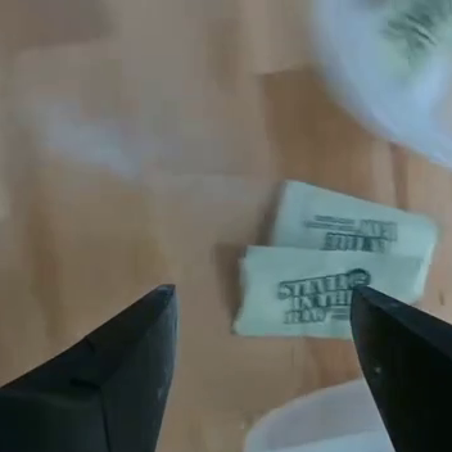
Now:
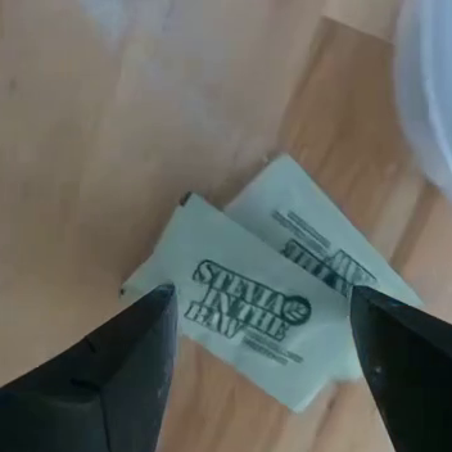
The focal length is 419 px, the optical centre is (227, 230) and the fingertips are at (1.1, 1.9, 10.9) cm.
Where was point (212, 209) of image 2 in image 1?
[265, 248]
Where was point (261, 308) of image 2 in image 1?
[334, 291]
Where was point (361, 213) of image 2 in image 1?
[361, 187]
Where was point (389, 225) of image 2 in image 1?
[382, 183]
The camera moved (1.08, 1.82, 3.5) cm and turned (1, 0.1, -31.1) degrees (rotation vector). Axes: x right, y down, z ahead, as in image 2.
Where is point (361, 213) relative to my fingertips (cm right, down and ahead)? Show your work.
Same point in image 1: (361, 187)
Lens distortion: small
Without the rotation = (361, 187) rotated by (-1, -0.1, 31.1) degrees = (361, 269)
Disparity in y = 269 - 213 = 56 px
Pixels from centre = 269 - 230 = 39 px
Depth = (focal length * move down - pixels from centre * move ahead) / disparity = (419 * 1.82 - 39 * 3.5) / 56 = (762.58 - 136.5) / 56 = 626.08 / 56 = 11.2 cm
Right of the camera = (x - centre x) * depth / focal length = (361 - 227) * 11.2 / 419 = 3.6 cm
Down from the camera = (y - centre y) * depth / focal length = (213 - 230) * 11.2 / 419 = -0.5 cm
From the fingertips = (right, down, depth) - fingertips = (3.6, -0.5, 11.2) - (1.1, 1.9, 10.9) = (2.5, -2.4, 0.3) cm
Is that point where the fingertips would close? no
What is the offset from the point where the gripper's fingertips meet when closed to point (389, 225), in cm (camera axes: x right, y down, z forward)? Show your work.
Same point in image 1: (382, 183)
Lens distortion: small
Without the rotation = (382, 183) rotated by (-1, -0.1, 31.1) degrees = (381, 277)
Disparity in y = 277 - 225 = 52 px
Pixels from centre = 277 - 230 = 47 px
Depth = (focal length * move down - pixels from centre * move ahead) / disparity = (419 * 1.82 - 47 * 3.5) / 52 = (762.58 - 164.5) / 52 = 598.08 / 52 = 11.5 cm
Right of the camera = (x - centre x) * depth / focal length = (389 - 227) * 11.5 / 419 = 4.4 cm
Down from the camera = (y - centre y) * depth / focal length = (225 - 230) * 11.5 / 419 = -0.1 cm
From the fingertips = (right, down, depth) - fingertips = (4.4, -0.1, 11.5) - (1.1, 1.9, 10.9) = (3.3, -2.0, 0.6) cm
Is that point where the fingertips would close? maybe
